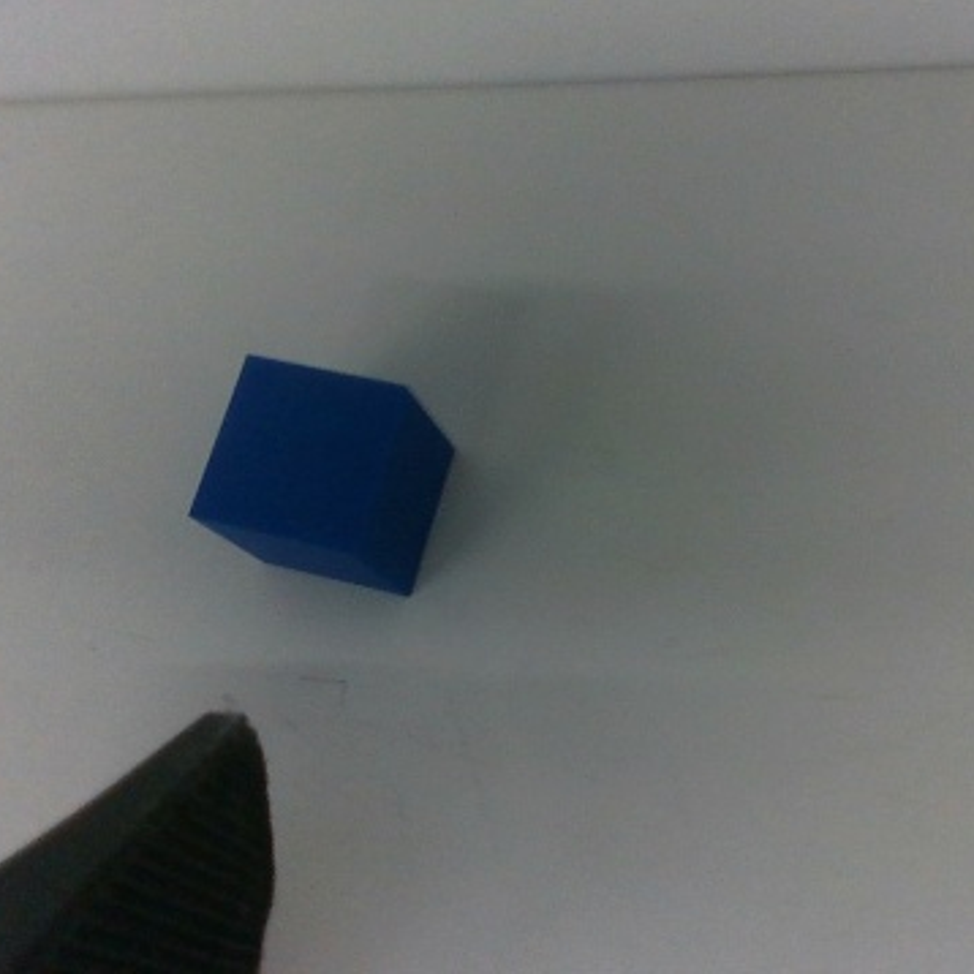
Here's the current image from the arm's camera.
The blue cube located at (319,488) left of the gripper? (yes/no)

yes

By how much should the gripper move forward to bring its tips level with the blue cube located at (319,488), in centimetres? Number only.

21

